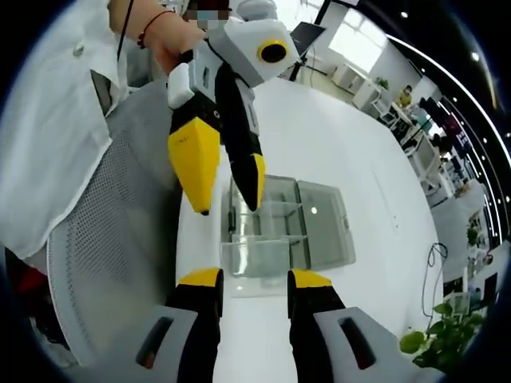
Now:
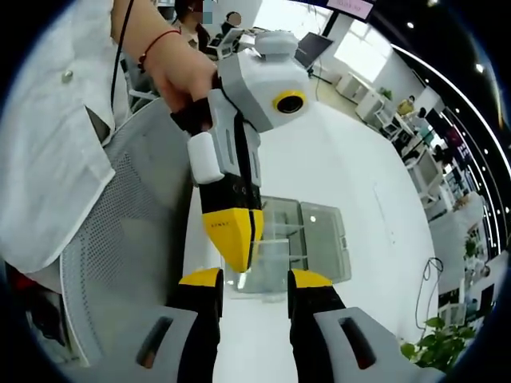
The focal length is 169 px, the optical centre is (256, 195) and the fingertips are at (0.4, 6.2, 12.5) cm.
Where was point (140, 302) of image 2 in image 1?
[134, 298]
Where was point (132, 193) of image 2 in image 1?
[127, 174]
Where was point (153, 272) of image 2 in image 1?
[147, 265]
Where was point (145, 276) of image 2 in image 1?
[139, 269]
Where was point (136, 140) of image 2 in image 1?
[134, 116]
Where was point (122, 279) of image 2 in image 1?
[114, 271]
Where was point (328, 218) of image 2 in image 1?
[328, 198]
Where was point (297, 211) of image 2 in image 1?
[294, 189]
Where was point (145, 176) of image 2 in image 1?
[141, 155]
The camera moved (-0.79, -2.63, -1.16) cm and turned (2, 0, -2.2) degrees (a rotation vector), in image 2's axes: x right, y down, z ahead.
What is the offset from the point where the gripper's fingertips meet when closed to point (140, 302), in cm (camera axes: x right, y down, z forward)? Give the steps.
In image 1: (134, 298)
Lens distortion: too large to triangulate
Depth ≈ 14.4 cm
Right of the camera ≈ -14.6 cm
Down from the camera ≈ 13.6 cm
Offset = (right, down, depth) − fingertips = (-14.6, 13.6, 14.4) − (0.4, 6.2, 12.5) = (-15.0, 7.4, 1.9) cm
Would the fingertips close on that exact spot? no
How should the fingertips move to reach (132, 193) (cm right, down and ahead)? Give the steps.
In image 1: (127, 174)
Lens distortion: too large to triangulate
Depth ≈ 18.4 cm
Right of the camera ≈ -16.6 cm
Down from the camera ≈ -0.3 cm
Offset = (right, down, depth) − fingertips = (-16.6, -0.3, 18.4) − (0.4, 6.2, 12.5) = (-17.0, -6.5, 5.9) cm
Would the fingertips close on that exact spot? no
